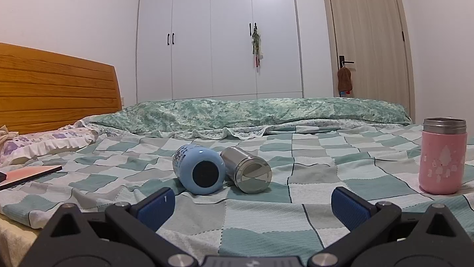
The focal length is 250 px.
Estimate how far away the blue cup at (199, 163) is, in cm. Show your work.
True span ≈ 8.1 cm
Opposite edges: (192, 193), (204, 147)
Span in the image = √((204 - 192)² + (193 - 147)²) = 48 px
Depth = focal length × true span / span in the image = 250 × 8.1 / 48 = 42.2 cm
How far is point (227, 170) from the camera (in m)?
0.444
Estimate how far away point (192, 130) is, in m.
1.165
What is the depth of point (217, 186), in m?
0.411
